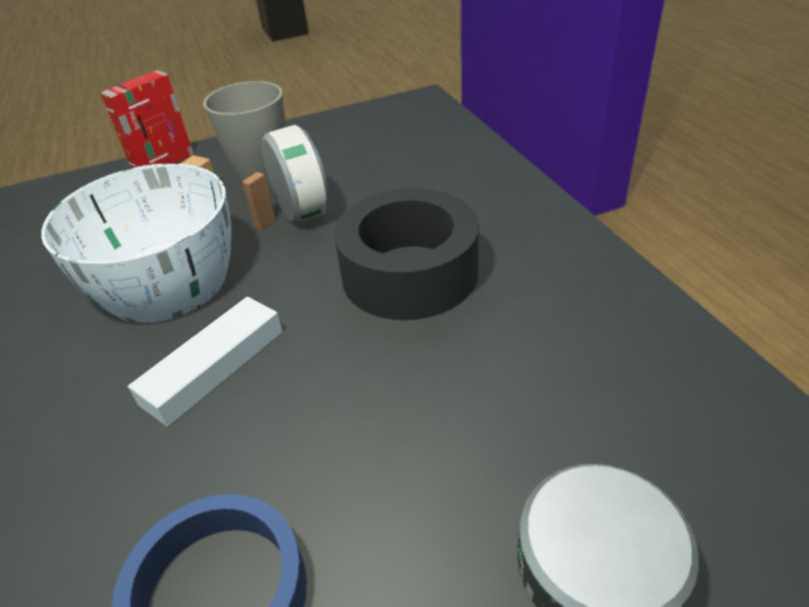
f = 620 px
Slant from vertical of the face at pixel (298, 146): 62°
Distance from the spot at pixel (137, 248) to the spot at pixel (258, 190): 12.2 cm
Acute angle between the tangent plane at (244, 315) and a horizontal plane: 0°
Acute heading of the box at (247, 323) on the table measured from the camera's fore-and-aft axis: 41°
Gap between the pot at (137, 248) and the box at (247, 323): 3.7 cm
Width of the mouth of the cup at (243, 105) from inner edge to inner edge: 7.1 cm
